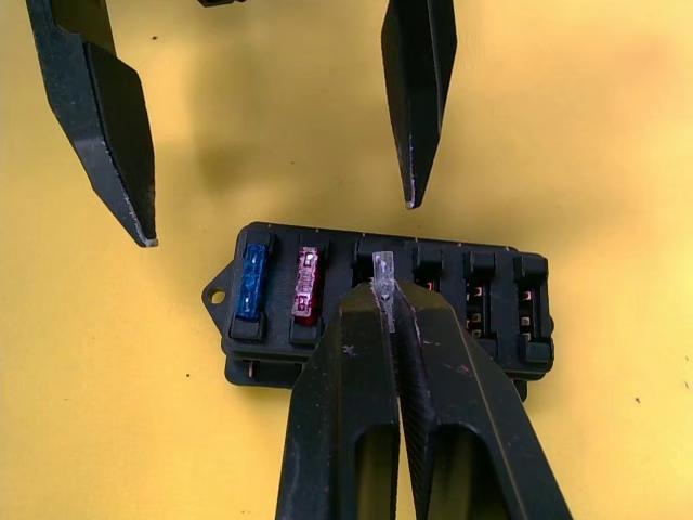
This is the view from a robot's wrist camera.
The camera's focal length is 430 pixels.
- point column 502, row 122/point column 155, row 453 farther from lens: Point column 502, row 122
- point column 204, row 393 camera depth: 5.2 inches
- point column 508, row 368 z-depth: 4.9 inches
